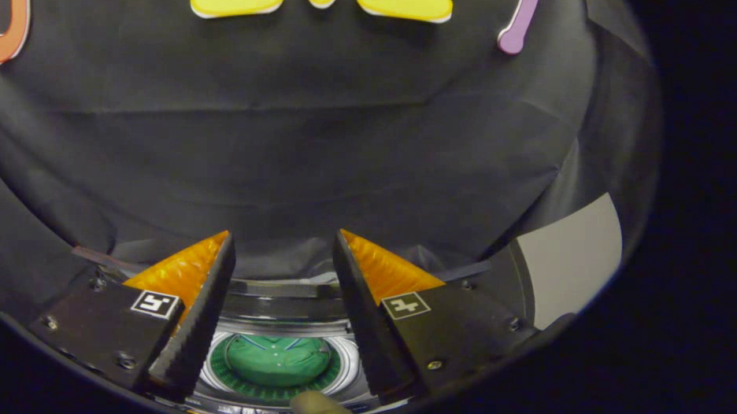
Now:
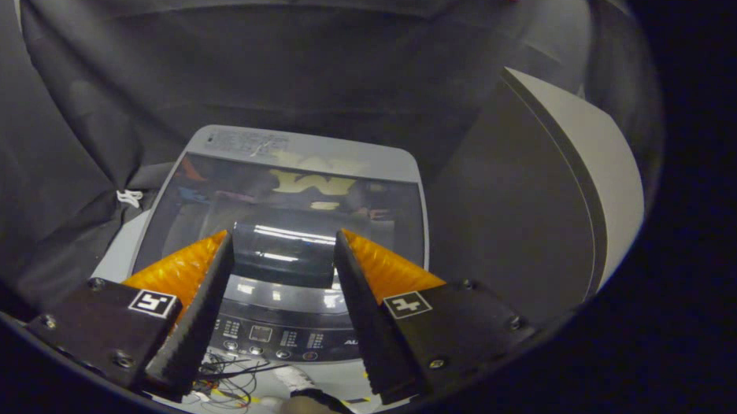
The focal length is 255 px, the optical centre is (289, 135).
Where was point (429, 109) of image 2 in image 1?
[415, 185]
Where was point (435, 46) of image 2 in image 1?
[428, 128]
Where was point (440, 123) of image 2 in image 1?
[426, 194]
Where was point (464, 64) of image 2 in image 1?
[457, 138]
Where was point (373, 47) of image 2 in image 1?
[356, 141]
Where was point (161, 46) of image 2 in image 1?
[108, 148]
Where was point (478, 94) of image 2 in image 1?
[468, 162]
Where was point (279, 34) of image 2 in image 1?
[241, 138]
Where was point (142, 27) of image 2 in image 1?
[82, 126]
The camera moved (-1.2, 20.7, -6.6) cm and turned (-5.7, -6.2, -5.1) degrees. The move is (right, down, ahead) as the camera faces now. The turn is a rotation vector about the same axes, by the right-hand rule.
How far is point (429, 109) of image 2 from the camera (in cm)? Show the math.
Match in image 1: (415, 185)
Lens distortion: too large to triangulate
Depth ≈ 63.1 cm
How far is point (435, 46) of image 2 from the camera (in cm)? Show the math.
Match in image 1: (428, 128)
Lens distortion: too large to triangulate
Depth ≈ 48.9 cm
